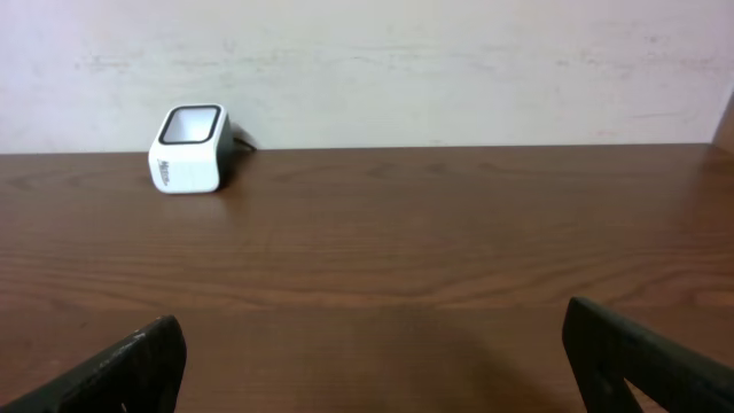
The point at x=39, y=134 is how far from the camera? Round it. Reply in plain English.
Around 60 centimetres.

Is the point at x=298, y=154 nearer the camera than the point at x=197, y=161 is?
no

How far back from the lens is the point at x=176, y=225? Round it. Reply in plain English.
The depth is 43 centimetres.

